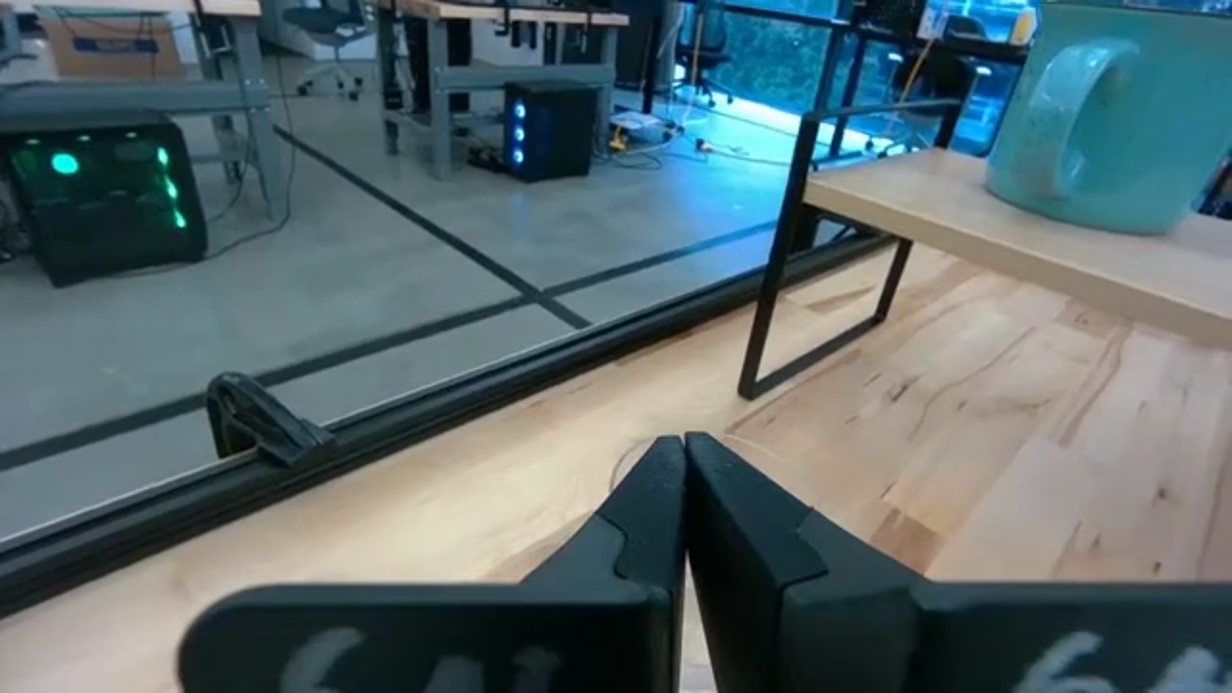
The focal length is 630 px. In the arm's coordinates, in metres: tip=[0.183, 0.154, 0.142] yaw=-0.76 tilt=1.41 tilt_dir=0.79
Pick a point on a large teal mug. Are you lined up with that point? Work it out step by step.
Large teal mug: at (1113, 141)
Spot straight below the gripper: below the image
Offset right in the image ≈ 0.213 m
Offset up in the image ≈ 0.211 m
Image right, in the arm's axes = (cos(yaw), sin(yaw)) = (cos(-0.76), sin(-0.76)) = (0.725, -0.689)
Image up, in the arm's axes = (-sin(yaw), cos(yaw)) = (0.689, 0.725)
Move = offset right × image right + offset up × image up = 0.213 × (0.725, -0.689) + 0.211 × (0.689, 0.725) = (0.300, 0.006) m
Target = tip + move = (0.183, 0.154) + (0.300, 0.006) = (0.483, 0.160) m
Distance to move = √(0.300² + 0.006²) = 0.300 m
Lined up (within 0.02 m)? 0.300 ≥ 0.02, so no
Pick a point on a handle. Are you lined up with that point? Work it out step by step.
Handle: at (1088, 68)
Spot straight below the gripper: below the image
Offset right in the image ≈ 0.186 m
Offset up in the image ≈ 0.212 m
Image right, in the arm's axes = (cos(yaw), sin(yaw)) = (cos(-0.76), sin(-0.76)) = (0.725, -0.689)
Image up, in the arm's axes = (-sin(yaw), cos(yaw)) = (0.689, 0.725)
Move = offset right × image right + offset up × image up = 0.186 × (0.725, -0.689) + 0.212 × (0.689, 0.725) = (0.281, 0.026) m
Target = tip + move = (0.183, 0.154) + (0.281, 0.026) = (0.464, 0.180) m
Distance to move = √(0.281² + 0.026²) = 0.282 m
Lined up (within 0.02 m)? 0.282 ≥ 0.02, so no
